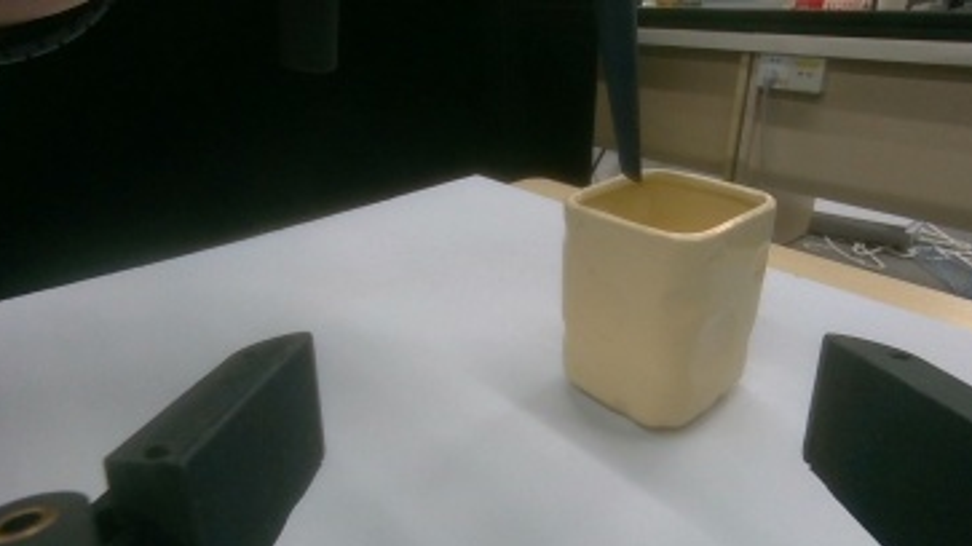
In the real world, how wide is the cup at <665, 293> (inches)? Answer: 3.8
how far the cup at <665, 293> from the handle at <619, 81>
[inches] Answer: 3.5
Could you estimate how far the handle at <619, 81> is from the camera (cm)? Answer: 23.1
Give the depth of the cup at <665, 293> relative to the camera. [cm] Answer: 25.4
